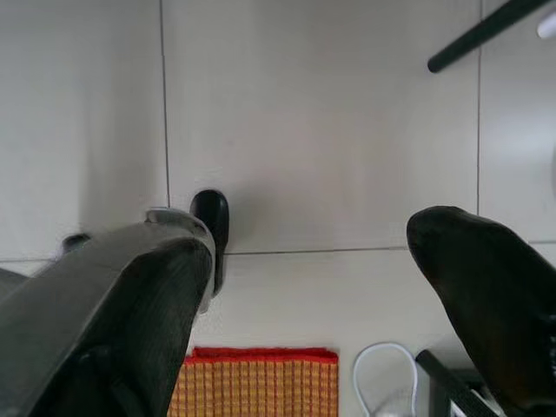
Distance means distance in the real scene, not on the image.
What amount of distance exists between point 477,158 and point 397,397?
477mm

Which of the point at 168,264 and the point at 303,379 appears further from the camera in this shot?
the point at 303,379

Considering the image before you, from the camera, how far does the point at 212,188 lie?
62.9cm

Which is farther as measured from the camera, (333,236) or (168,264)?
(333,236)

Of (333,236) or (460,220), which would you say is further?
(333,236)

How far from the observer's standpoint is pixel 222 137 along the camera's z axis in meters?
0.628

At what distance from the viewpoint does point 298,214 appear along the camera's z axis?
0.640 metres

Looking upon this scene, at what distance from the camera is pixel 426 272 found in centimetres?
9.9

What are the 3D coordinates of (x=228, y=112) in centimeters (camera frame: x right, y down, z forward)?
(-9.0, -16.3, 62.8)

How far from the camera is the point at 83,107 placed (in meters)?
0.612

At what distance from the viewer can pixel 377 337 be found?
671 mm

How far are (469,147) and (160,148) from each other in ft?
1.846

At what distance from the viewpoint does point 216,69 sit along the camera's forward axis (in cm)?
62.4

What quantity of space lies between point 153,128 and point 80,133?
12.7 centimetres

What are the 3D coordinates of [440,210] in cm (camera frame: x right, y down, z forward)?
(4.2, 0.2, 9.2)

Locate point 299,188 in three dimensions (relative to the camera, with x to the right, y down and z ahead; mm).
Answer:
(38, -28, 638)

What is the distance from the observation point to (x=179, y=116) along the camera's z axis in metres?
0.621

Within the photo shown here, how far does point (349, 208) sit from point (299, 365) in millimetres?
302

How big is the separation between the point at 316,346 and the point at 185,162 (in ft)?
1.359

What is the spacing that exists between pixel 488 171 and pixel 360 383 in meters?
0.466

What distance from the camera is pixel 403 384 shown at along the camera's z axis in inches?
26.49
